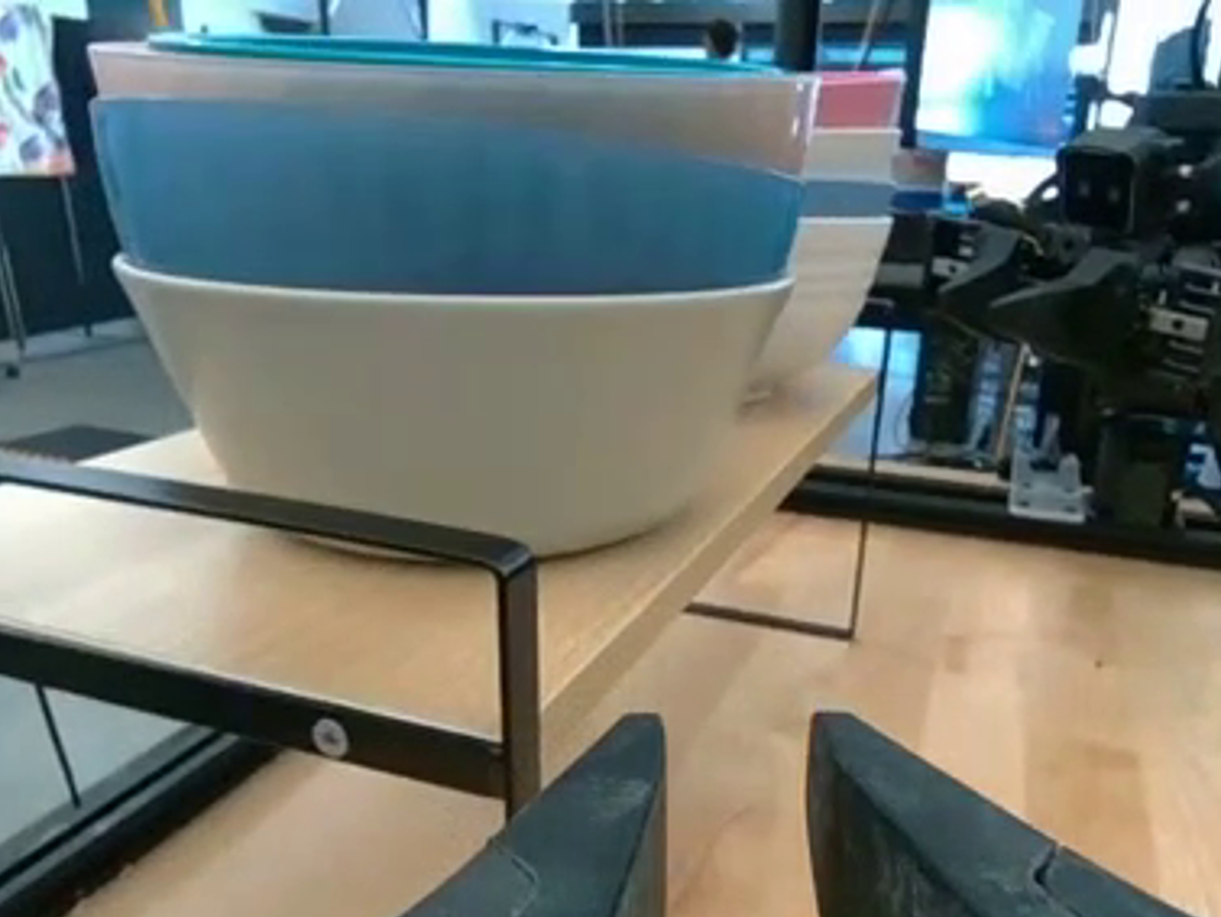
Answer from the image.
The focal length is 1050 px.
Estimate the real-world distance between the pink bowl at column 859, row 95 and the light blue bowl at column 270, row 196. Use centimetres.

26.3 centimetres

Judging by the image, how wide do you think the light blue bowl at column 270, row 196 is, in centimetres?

Maybe 3.0 centimetres.

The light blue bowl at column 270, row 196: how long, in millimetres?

I'd put the light blue bowl at column 270, row 196 at 147 millimetres.

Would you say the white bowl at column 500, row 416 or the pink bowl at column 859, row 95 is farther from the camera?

Farther: the pink bowl

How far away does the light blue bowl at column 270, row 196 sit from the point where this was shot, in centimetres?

Approximately 19.2 centimetres.

